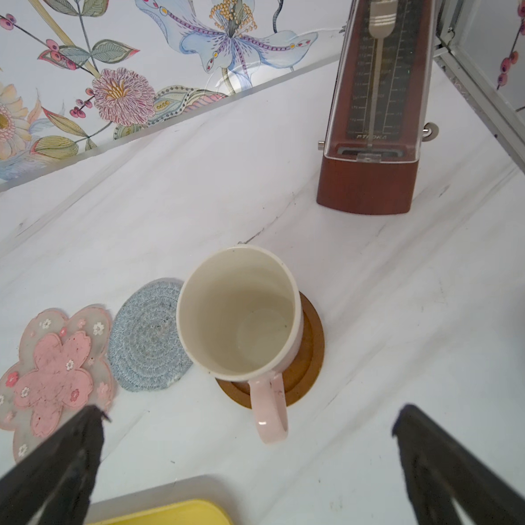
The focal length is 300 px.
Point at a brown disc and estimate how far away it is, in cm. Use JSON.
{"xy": [303, 371], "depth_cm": 25.7}
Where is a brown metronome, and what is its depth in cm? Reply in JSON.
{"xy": [371, 147], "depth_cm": 25.7}
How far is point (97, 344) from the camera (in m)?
0.32
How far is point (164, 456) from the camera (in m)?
0.27
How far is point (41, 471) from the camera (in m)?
0.07
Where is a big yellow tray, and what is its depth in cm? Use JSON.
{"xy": [193, 515], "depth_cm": 23.9}
